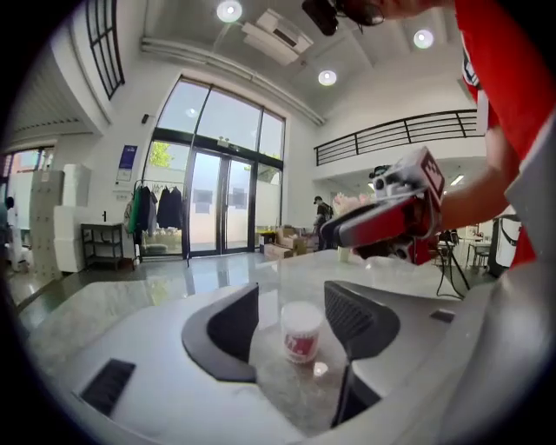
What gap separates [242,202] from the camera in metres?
2.896

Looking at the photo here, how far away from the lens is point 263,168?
3168mm

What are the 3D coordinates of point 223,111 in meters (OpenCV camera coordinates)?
(-1.418, -2.545, 2.400)

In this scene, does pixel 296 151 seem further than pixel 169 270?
Yes

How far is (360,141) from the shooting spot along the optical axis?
9.523ft

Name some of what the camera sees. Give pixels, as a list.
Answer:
- pale tub (302, 330)

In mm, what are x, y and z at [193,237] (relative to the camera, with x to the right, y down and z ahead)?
(-1795, 354, 2281)

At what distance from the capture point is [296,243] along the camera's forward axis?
2.786 meters

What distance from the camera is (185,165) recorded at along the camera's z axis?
2.095 m

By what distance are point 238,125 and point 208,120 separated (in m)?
0.729

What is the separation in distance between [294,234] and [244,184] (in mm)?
1683

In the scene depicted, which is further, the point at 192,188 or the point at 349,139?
the point at 349,139

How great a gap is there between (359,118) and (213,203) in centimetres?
437.0

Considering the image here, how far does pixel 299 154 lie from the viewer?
3618 millimetres

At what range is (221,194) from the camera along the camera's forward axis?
2595mm

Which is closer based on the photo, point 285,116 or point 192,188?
point 192,188

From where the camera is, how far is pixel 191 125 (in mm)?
2014

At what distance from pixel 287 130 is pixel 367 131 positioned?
2.184m
